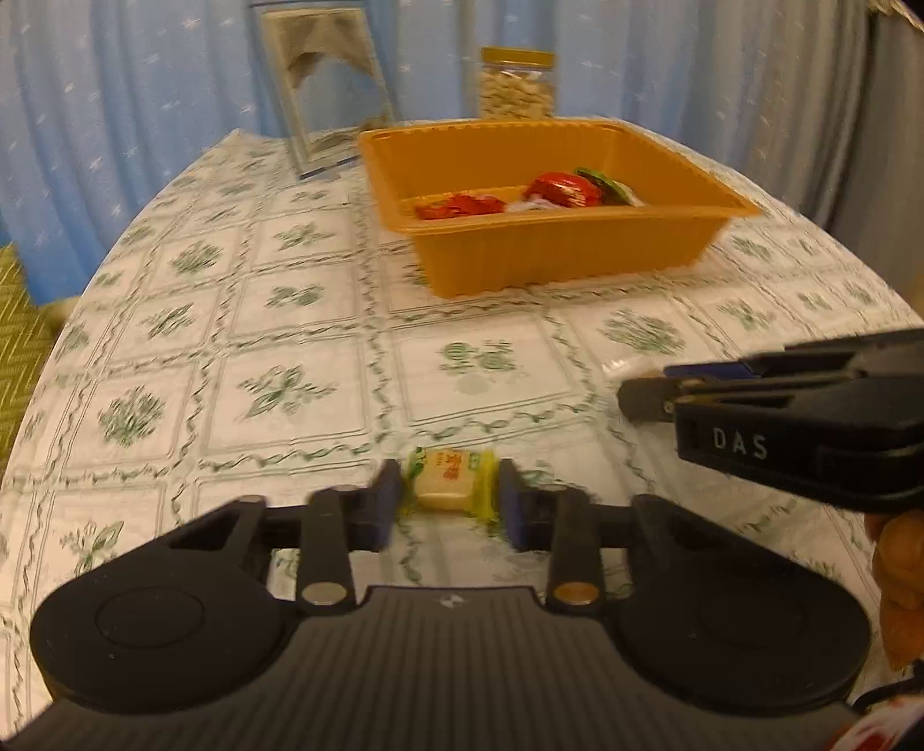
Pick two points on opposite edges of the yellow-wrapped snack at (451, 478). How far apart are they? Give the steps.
Actual size ≈ 2.3 cm
Edge pixels: (450, 511), (453, 449)
Apparent size = sqrt((453 - 450)^2 + (511 - 449)^2) = 62 px
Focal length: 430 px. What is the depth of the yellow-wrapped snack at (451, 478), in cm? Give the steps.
Depth = focal length * actual size / apparent size = 430 * 2.3 / 62 = 16.0 cm
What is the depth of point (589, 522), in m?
0.083
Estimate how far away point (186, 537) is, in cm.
7.2
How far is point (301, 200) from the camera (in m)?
0.386
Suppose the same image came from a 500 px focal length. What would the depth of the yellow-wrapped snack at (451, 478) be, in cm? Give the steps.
Depth = focal length * actual size / apparent size = 500 * 2.3 / 62 = 18.5 cm
